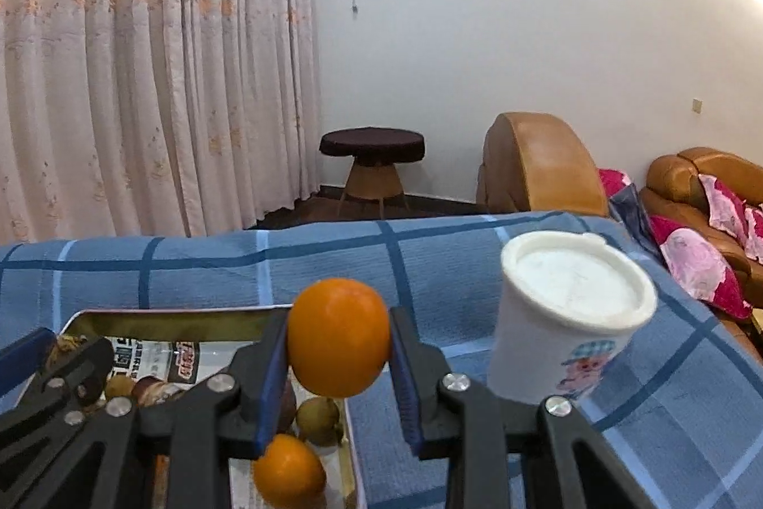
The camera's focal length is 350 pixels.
Operator: Suppose the image is mirrored top-to-bottom; is the brownish-green fruit at pixel 319,421 then positioned lower in it than the orange at pixel 338,329?
[A] no [B] yes
Robot: [A] no
Operator: Where would you grab the white paper cup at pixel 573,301, its right or left side, to pull it in toward the middle of the image?
[A] right [B] left
Robot: [B] left
Operator: A point one quarter of the way from the white paper cup toward the brownish-green fruit at pixel 319,421 lies on which side of the white paper cup, left or right?
[A] left [B] right
Robot: [A] left
